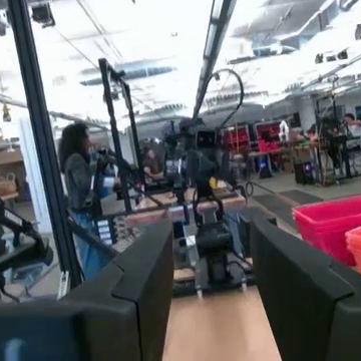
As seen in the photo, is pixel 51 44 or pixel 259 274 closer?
pixel 259 274

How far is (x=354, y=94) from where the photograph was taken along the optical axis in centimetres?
564.7

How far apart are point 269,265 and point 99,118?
17.405ft

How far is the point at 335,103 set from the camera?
550.0 centimetres

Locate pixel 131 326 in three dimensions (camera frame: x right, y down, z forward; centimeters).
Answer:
(-0.8, 2.3, 5.1)

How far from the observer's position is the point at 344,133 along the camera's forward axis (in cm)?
550.1

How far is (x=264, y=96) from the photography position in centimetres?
548.9

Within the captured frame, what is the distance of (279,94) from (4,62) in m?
4.168

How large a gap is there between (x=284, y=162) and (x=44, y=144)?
5.604m

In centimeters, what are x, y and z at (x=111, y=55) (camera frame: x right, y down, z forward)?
(-99.8, -181.6, 465.7)

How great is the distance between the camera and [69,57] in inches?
172.27

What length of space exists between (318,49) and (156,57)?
2728 millimetres

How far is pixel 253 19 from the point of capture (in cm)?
433.6

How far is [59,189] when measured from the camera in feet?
2.652

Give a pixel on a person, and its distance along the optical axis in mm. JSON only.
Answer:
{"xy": [76, 177], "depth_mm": 2308}

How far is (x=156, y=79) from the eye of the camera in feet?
17.140

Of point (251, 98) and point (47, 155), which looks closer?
point (47, 155)

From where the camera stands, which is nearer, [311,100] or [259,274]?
[259,274]
